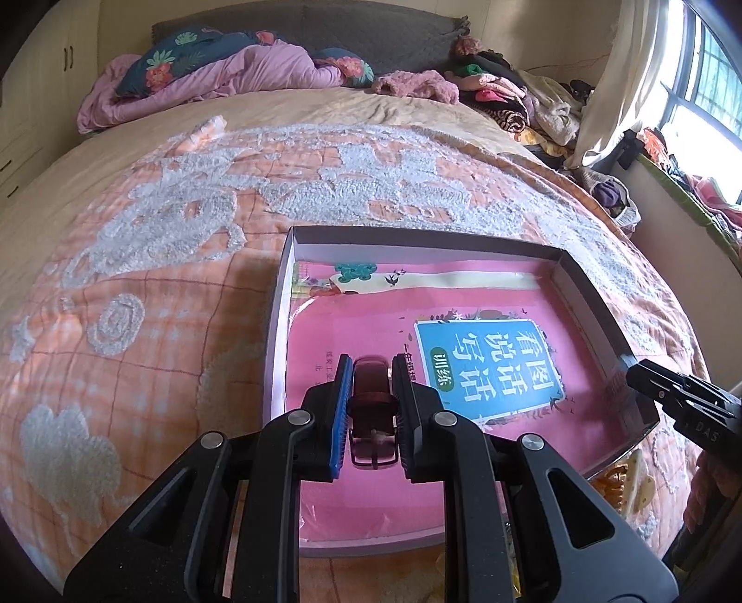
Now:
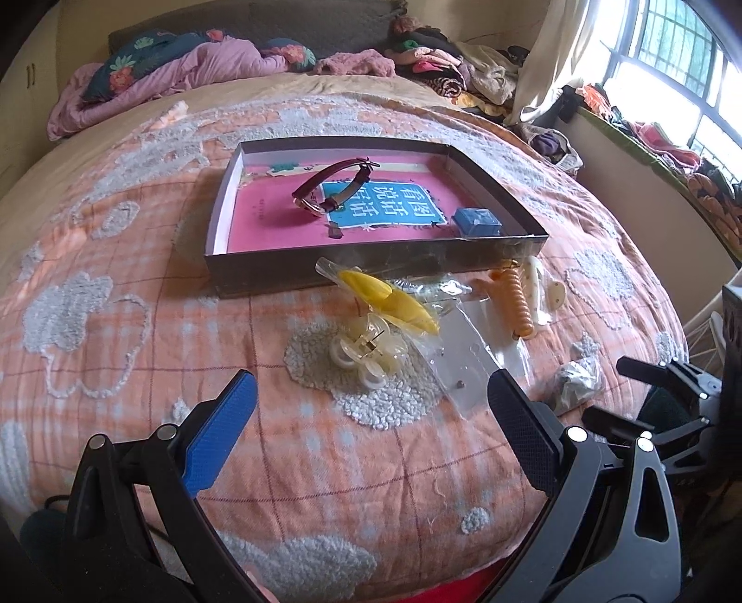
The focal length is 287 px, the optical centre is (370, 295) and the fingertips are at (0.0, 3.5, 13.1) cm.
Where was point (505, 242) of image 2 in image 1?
[626, 449]
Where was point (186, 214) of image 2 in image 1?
[211, 356]
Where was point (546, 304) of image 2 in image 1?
[634, 506]
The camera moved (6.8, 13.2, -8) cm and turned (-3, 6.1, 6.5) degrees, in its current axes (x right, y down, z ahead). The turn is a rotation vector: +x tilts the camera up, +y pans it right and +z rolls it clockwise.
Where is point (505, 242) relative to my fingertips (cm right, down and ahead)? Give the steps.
Match in image 1: (626, 449)
Lens distortion: too large to triangulate
Estimated depth ≈ 22.3 cm
Right of the camera ≈ 11.6 cm
Down from the camera ≈ -4.6 cm
Offset = (right, down, depth) − fingertips = (11.6, -4.6, 22.3) − (0.0, 3.5, 13.1) = (11.6, -8.1, 9.2) cm
Between the fingers? no
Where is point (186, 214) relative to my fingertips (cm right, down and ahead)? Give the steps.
Match in image 1: (211, 356)
Lens distortion: too large to triangulate
Estimated depth ≈ 24.4 cm
Right of the camera ≈ -19.1 cm
Down from the camera ≈ -8.5 cm
Offset = (right, down, depth) − fingertips = (-19.1, -8.5, 24.4) − (0.0, 3.5, 13.1) = (-19.1, -12.0, 11.3) cm
Between the fingers? no
